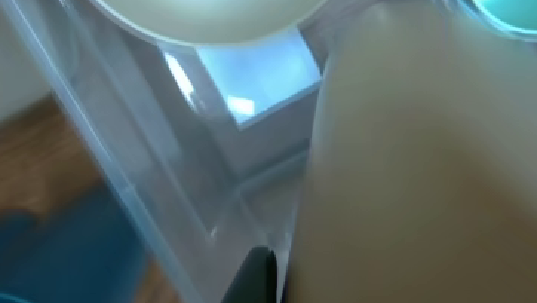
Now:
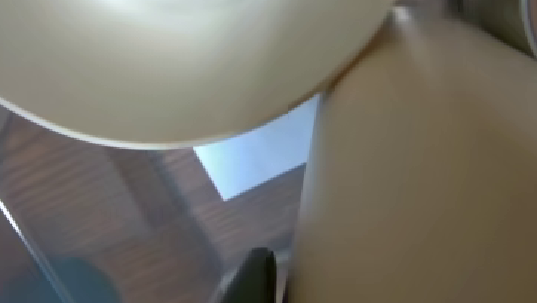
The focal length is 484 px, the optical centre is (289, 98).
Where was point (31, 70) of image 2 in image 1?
[137, 6]
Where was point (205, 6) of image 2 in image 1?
out of view
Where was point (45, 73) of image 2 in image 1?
[144, 8]
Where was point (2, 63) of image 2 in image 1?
out of view
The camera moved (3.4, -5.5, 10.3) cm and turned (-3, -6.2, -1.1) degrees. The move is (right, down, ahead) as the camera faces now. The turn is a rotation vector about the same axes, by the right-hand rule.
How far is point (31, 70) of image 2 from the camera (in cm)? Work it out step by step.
Match in image 1: (137, 6)
Lens distortion: small
With the camera's turn undone = (137, 6) rotated by (3, 6.2, 1.1) degrees = (193, -20)
Parallax in x = 193 - 31 = 162 px
Pixels from centre = 193 - 289 = -96 px
Depth = (focal length * move right - pixels from centre * move ahead) / parallax = (484 * 3.4 - (-96) * 10.3) / 162 = (1645.6 - (-988.8)) / 162 = 2634.4 / 162 = 16.3 cm
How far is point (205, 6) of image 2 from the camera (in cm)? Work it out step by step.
Match in image 1: out of view, so can't triangulate
Estimated depth ~ 20.3 cm
